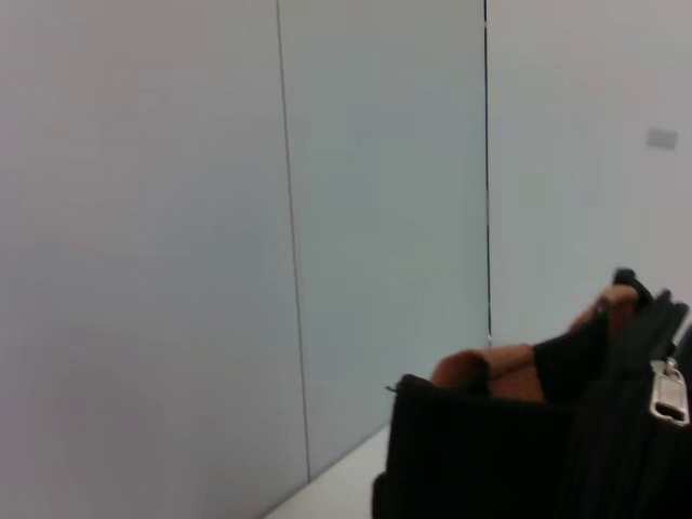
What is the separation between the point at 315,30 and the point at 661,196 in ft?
1.506

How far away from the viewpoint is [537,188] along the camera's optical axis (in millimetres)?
843

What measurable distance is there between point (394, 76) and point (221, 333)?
338mm

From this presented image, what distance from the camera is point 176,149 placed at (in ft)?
1.419

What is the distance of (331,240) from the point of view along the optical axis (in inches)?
23.06

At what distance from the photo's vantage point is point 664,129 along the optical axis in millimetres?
752

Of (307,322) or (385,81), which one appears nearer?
(307,322)

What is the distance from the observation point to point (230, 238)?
47.8 centimetres

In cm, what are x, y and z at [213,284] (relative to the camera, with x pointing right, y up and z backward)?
(-8.8, -1.6, -46.5)

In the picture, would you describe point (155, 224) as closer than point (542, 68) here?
Yes

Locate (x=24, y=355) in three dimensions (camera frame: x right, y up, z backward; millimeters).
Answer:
(-167, -49, -353)

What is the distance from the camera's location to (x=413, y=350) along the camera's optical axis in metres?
0.726

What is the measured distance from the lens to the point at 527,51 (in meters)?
0.821

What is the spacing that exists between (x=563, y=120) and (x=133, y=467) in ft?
2.101

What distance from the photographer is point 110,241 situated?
394mm

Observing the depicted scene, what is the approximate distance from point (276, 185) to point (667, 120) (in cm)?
48.8

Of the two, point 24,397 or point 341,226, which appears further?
point 341,226

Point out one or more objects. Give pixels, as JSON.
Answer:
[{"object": "zipper", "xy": [669, 393]}, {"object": "bag", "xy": [487, 466]}]
